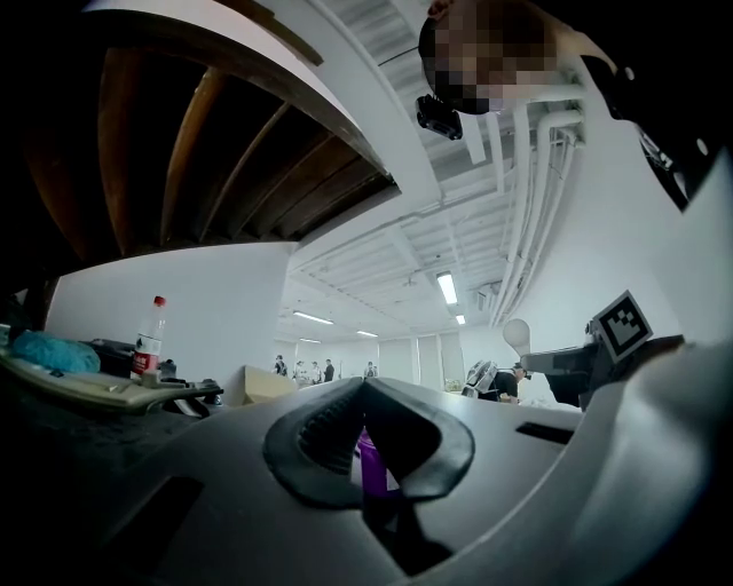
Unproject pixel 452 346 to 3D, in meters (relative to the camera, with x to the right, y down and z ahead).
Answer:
(2.751, 1.600, 4.770)

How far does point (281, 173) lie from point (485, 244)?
233.7 centimetres

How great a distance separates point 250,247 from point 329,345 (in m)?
4.853

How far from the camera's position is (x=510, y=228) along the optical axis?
1569 millimetres

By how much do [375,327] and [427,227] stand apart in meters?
3.908

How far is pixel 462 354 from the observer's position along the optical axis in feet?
15.037

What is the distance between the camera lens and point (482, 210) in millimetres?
1464

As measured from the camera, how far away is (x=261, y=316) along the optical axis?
142.9 centimetres

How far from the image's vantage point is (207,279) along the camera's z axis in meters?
1.037

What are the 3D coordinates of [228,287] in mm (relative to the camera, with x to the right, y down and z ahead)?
(-1071, -47, 1183)

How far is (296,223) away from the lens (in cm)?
145.1

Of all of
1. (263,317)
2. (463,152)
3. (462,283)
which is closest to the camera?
(463,152)

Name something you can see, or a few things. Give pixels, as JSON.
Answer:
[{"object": "tub", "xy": [370, 465]}]

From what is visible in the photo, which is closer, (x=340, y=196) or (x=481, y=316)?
(x=340, y=196)

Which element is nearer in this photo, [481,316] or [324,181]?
[324,181]

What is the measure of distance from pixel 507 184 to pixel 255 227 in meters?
2.229

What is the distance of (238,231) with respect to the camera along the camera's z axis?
1.106 metres

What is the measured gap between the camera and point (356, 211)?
1.401 m
